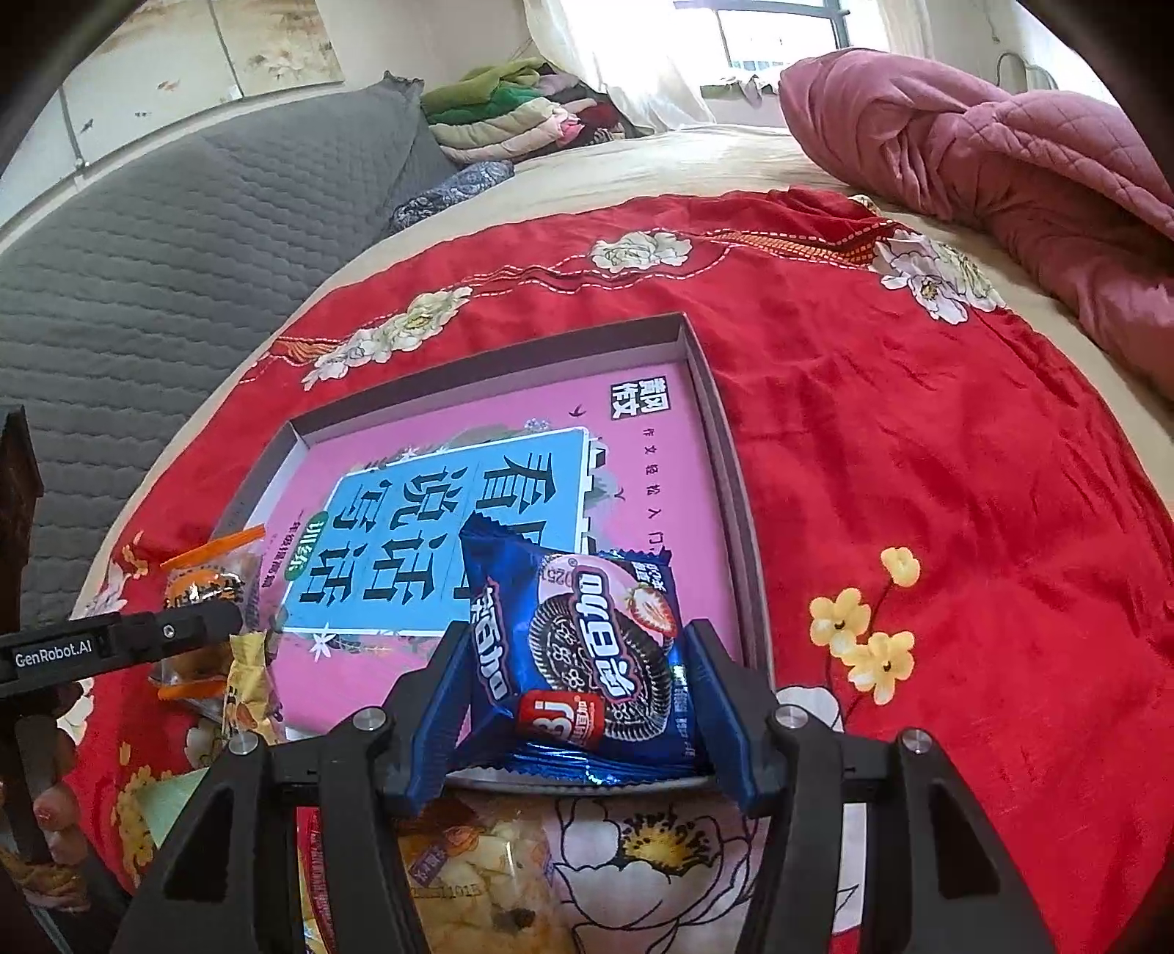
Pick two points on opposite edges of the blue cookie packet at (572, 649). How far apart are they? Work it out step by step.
True size ~ 5.1 cm
Edges: (472, 647), (681, 653)
Size in pixels = sqrt((681 - 472)**2 + (653 - 647)**2) = 209 px
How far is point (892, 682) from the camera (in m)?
0.11
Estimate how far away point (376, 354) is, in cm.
38.0
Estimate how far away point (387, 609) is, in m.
0.18
